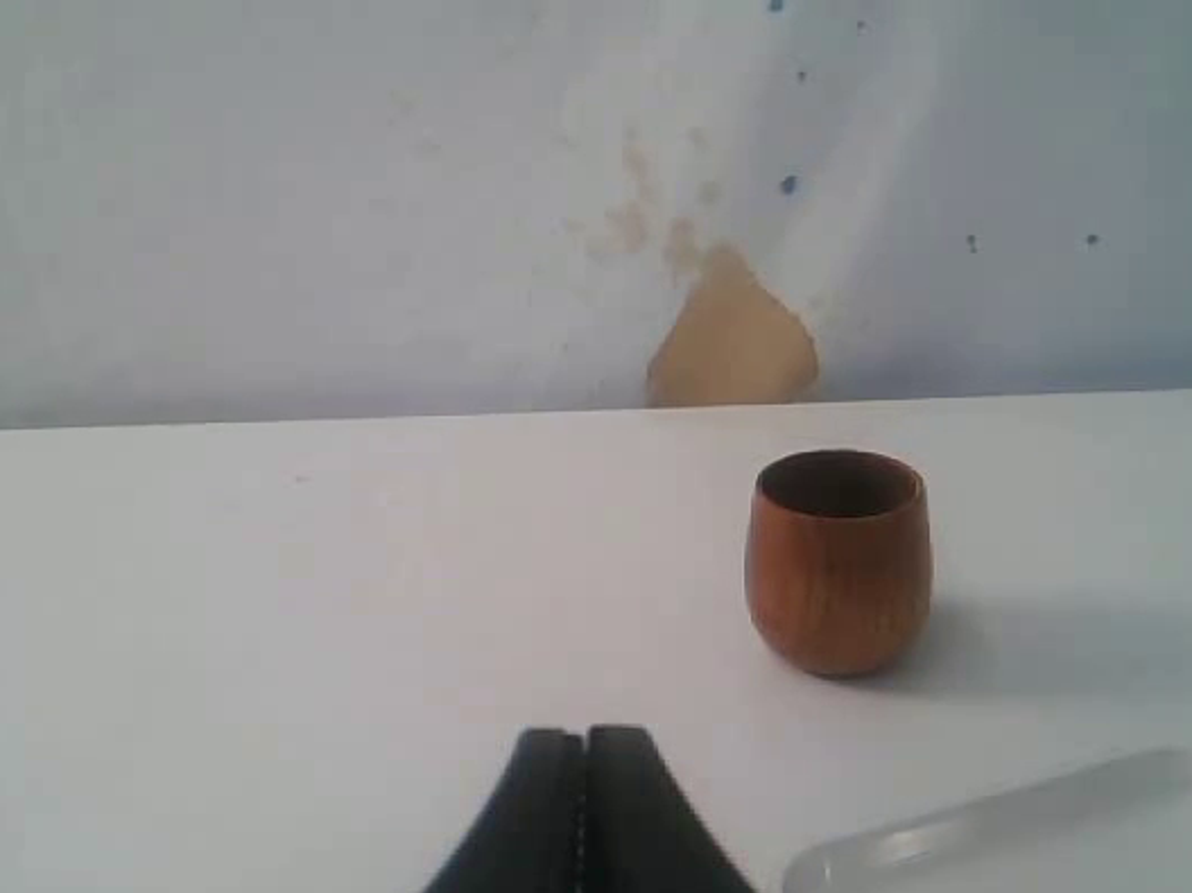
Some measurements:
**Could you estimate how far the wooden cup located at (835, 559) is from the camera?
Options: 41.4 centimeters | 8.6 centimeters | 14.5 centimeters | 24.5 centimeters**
41.4 centimeters

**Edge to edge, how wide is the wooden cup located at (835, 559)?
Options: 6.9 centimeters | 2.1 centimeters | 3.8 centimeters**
6.9 centimeters

